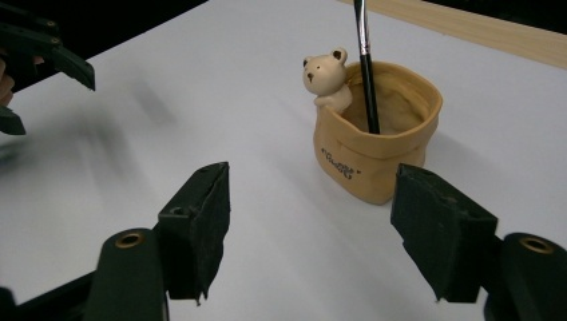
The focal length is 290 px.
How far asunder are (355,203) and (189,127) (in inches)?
7.93

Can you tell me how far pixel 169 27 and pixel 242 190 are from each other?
0.399m

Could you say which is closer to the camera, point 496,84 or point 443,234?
point 443,234

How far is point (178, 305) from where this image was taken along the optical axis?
0.671 feet

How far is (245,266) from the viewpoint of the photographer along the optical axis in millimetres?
212

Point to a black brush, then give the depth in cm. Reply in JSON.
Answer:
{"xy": [365, 60], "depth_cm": 20.0}

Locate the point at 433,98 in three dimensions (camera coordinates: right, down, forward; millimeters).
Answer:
(94, -39, 180)

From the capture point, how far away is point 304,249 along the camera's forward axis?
0.211m

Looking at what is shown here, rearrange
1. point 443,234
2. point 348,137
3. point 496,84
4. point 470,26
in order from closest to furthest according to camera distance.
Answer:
point 443,234 < point 348,137 < point 496,84 < point 470,26

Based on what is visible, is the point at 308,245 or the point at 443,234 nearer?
the point at 443,234

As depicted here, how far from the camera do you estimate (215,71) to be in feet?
1.268

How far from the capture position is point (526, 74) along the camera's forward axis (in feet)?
0.918

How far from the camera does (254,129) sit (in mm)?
301

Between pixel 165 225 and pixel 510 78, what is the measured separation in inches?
13.38

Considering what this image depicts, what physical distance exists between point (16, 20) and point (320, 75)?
0.928 ft

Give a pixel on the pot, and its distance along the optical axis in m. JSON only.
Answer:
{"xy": [379, 143], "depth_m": 0.168}

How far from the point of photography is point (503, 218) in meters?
0.198

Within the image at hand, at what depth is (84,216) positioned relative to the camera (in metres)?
0.274

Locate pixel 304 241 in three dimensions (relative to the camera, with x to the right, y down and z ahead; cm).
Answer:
(1.6, 6.0, 21.5)
